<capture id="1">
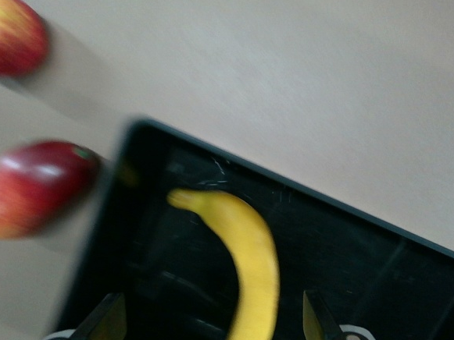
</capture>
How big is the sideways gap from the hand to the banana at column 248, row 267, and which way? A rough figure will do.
Right: 2cm
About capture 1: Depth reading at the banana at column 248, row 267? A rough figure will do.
25cm
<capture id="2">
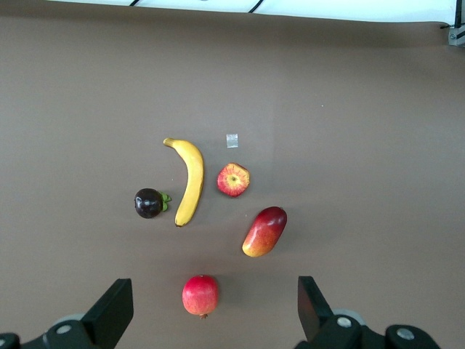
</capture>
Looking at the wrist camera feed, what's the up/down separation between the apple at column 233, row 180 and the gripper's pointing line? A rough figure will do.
Up: 2cm
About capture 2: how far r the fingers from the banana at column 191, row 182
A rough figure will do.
44cm
